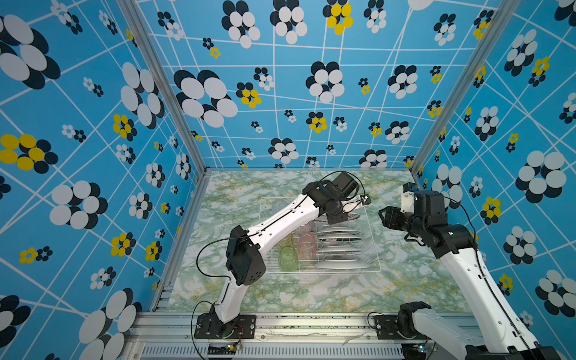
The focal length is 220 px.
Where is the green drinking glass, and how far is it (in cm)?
(287, 263), 79.5 cm
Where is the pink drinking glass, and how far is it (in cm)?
(304, 248), 82.2 cm
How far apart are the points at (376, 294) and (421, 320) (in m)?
0.22
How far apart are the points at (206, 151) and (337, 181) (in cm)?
83.3
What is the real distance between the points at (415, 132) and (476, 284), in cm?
83.0
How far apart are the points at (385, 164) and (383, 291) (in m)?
0.69
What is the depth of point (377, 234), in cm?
97.6
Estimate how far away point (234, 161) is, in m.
1.23
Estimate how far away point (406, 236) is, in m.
0.64
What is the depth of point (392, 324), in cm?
74.5
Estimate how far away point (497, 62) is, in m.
0.75
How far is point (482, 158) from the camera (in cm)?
81.7
